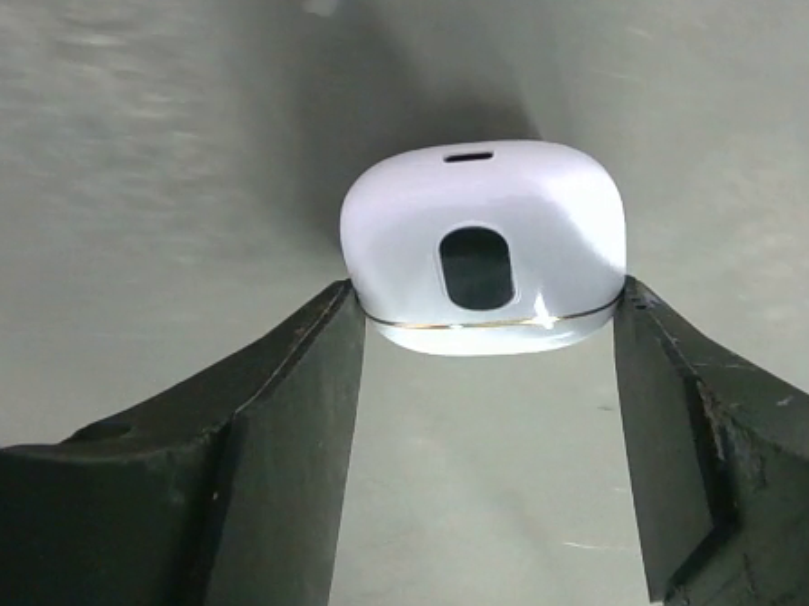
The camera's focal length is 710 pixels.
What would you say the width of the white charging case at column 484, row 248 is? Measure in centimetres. 5
